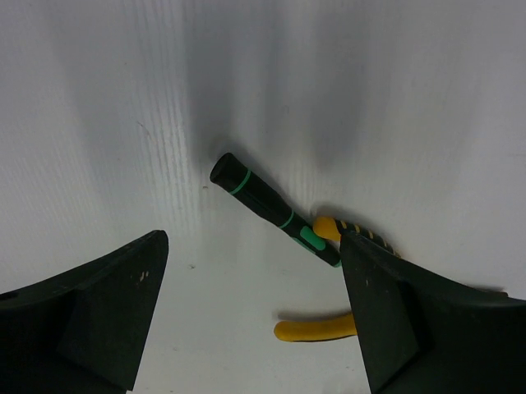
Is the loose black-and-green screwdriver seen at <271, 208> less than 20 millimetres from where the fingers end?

no

